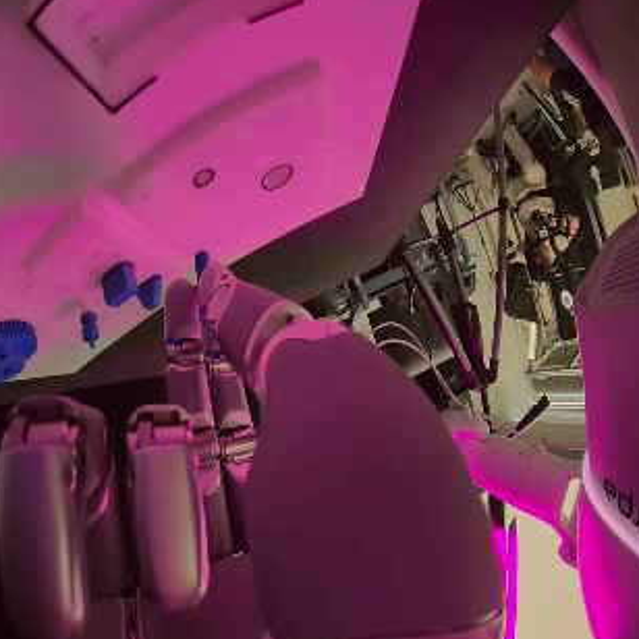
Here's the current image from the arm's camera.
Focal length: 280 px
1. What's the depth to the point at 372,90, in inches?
Maybe 5.9 in.
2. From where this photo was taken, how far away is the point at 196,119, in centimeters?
The depth is 10.9 cm.
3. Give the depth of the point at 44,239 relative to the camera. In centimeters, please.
Looks like 10.0 cm.
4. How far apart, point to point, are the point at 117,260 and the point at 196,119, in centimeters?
About 9.4 cm apart.
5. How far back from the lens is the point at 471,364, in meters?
Looks like 0.691 m.
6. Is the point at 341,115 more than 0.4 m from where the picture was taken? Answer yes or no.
no
